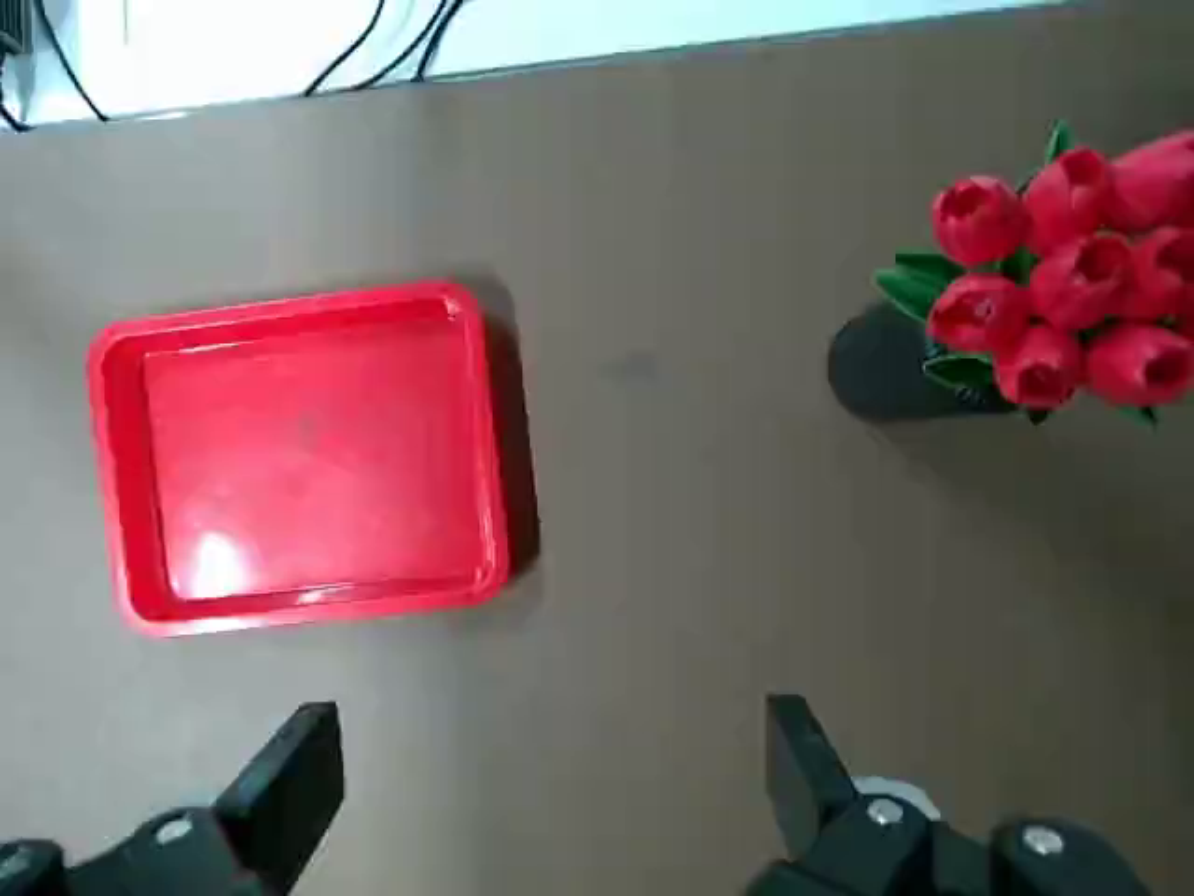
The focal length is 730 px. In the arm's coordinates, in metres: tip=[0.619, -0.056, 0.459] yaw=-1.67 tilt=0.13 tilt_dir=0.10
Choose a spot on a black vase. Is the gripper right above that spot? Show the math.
Black vase: at (877, 353)
Spot straight below the gripper: (606, 522)
Gap right in the image ≈ 0.188 m
Gap up in the image ≈ 0.123 m
Image right, in the arm's axes = (cos(yaw), sin(yaw)) = (cos(-1.67), sin(-1.67)) = (-0.099, -0.995)
Image up, in the arm's axes = (-sin(yaw), cos(yaw)) = (0.995, -0.099)
Move = gap right * image right + gap up * image up = 0.188 * (-0.099, -0.995) + 0.123 * (0.995, -0.099) = (0.104, -0.199) m
Goal = tip + move = (0.619, -0.056) + (0.104, -0.199) = (0.723, -0.255) m
Length of the move = sqrt(0.104^2 + (-0.199)^2) = 0.225 m
Lined up (within 0.02 m)? 0.225 >= 0.02, so no
